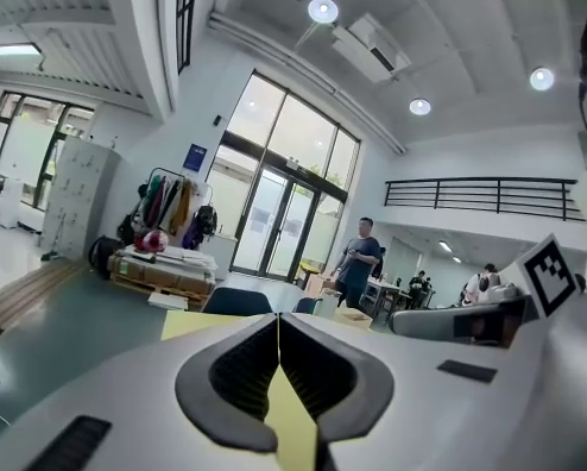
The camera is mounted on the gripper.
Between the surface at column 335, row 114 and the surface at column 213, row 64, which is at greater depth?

the surface at column 335, row 114

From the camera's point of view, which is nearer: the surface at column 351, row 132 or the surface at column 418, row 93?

the surface at column 418, row 93

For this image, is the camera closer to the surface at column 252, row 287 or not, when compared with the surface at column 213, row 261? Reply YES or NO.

NO

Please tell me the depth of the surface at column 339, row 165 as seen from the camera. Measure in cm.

about 465 cm

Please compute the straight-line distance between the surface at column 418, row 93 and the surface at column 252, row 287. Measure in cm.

about 570 cm

